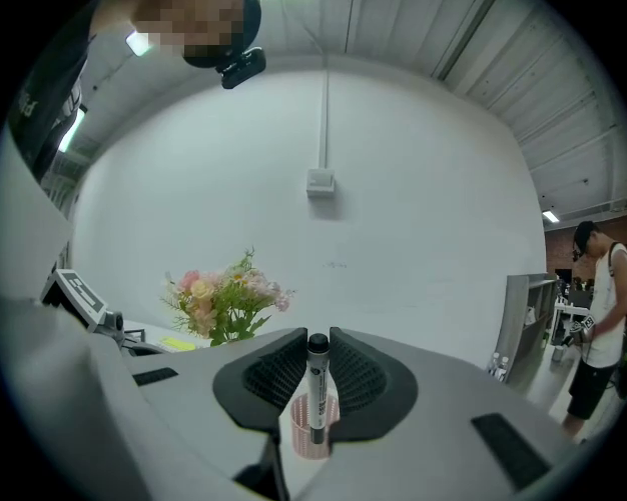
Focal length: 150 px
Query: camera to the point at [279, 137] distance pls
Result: 20.6 inches
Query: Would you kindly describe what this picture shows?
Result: A fisheye view shows a gripper holding a marker at a pink mesh-like cup, with a bouquet of flowers and a white wall behind, a person partly visible at the upper left, and another person standing at the right.
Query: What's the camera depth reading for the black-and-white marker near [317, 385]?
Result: 3.9 inches
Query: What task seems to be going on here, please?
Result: Placing a pen in, or taking it from, a pink holder.
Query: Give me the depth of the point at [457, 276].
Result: 18.4 inches
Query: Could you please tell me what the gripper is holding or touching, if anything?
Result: The gripper is holding an upright marker with a black cap.
